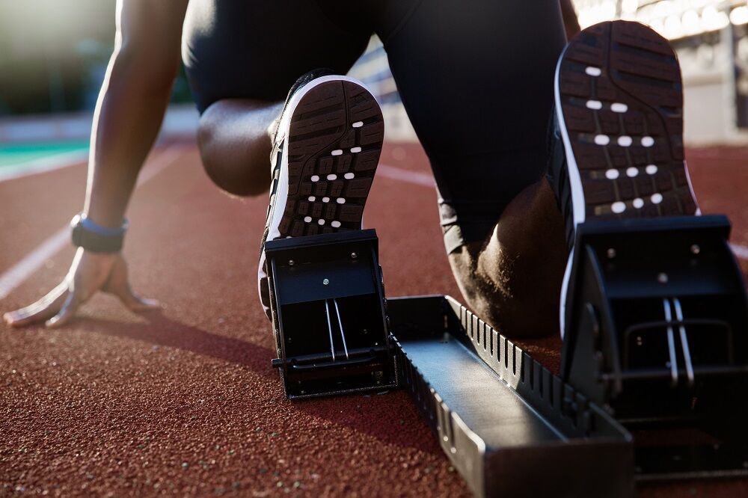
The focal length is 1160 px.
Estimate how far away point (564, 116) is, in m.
0.951
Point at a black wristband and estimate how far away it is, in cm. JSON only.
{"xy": [95, 238], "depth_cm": 140.7}
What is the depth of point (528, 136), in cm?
122.4
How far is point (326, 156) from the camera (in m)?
1.095
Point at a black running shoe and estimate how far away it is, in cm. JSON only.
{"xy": [618, 131], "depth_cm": 94.8}
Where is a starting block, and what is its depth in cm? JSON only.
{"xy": [329, 315], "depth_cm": 105.4}
